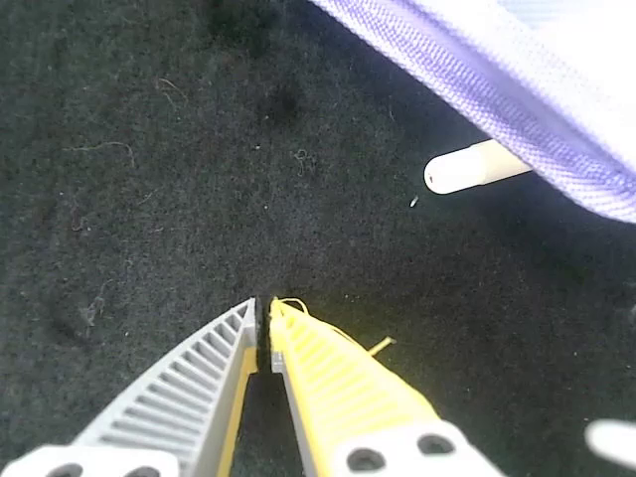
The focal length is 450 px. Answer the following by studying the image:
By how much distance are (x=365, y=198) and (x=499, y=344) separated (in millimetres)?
68

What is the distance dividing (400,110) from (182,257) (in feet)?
0.305

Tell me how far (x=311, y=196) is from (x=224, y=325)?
0.057m

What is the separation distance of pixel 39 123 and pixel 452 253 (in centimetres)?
15.1

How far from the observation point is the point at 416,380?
153 mm

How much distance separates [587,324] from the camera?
0.156m

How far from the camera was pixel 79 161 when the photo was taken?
156mm

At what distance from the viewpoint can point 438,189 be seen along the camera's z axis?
0.514ft

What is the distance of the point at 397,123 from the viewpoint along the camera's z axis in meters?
0.161

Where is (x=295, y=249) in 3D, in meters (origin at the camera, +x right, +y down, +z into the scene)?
(-0.008, 0.004, 0.156)

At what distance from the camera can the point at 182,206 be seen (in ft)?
0.513

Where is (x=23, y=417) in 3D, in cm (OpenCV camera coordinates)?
(-9.7, 5.9, 14.8)

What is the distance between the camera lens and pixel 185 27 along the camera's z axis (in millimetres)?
161

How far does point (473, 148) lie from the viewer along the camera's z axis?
6.09 inches

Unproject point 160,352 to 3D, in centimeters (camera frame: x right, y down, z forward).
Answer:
(-5.3, 3.8, 15.2)

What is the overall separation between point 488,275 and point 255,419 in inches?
3.70

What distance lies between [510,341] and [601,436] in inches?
1.76

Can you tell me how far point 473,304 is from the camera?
156 millimetres
